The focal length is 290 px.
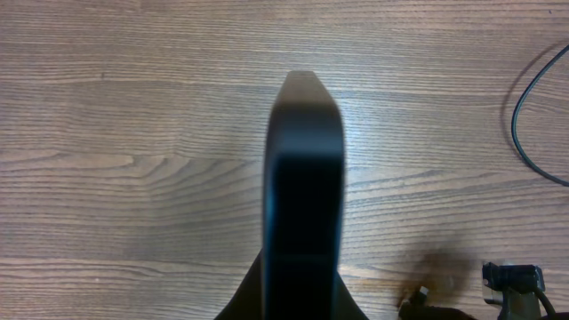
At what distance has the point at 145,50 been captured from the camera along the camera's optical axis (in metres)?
0.341

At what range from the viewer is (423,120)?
0.358 meters

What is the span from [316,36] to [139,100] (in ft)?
0.740

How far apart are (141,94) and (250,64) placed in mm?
133

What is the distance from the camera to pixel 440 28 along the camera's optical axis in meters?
0.361

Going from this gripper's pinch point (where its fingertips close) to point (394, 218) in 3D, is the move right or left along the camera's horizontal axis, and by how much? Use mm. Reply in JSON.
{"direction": "right", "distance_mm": 135}

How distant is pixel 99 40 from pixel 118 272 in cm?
27.4

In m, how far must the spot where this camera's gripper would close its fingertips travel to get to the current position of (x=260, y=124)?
0.266

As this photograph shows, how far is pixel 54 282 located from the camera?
33.2 centimetres

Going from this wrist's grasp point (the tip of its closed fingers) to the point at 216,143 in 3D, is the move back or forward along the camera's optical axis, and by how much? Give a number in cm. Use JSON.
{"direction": "forward", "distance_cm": 24.9}

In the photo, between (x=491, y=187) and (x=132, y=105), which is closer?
(x=132, y=105)

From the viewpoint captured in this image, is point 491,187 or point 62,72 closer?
point 62,72

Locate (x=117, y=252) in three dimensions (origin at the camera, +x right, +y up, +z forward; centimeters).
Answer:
(-19.6, -10.7, 33.6)

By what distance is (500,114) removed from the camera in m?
0.363

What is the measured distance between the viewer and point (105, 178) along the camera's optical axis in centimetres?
33.6

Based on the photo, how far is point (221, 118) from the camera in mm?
345

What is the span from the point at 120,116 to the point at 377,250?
34.7 centimetres

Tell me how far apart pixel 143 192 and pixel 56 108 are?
0.142m

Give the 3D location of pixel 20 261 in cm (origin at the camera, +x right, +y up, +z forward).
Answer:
(-30.6, -11.7, 33.0)

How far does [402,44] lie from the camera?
14.09 inches

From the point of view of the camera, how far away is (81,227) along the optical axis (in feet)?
1.096

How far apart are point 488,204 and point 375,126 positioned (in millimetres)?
174

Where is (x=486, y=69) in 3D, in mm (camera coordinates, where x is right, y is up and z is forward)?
(256, 115, 363)

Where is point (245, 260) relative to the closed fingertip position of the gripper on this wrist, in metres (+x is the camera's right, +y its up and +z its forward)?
(-0.046, -0.086, 0.249)
